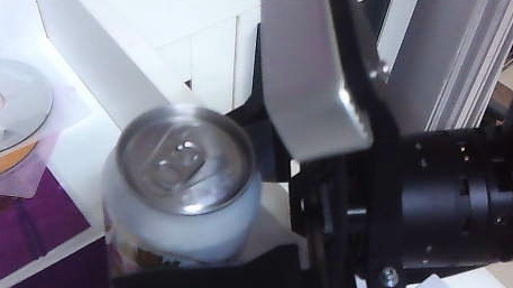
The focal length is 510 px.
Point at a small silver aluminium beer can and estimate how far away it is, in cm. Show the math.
Pixel: (180, 176)
Endpoints: (170, 107), (190, 266)
Size in the image = √((190 - 170)² + (266 - 107)²) = 160 px
Actual size ≈ 6.4 cm
Depth = focal length × actual size / size in the image = 510 × 6.4 / 160 = 20.4 cm
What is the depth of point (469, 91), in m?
0.945
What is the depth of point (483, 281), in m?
0.553
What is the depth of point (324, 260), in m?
0.188
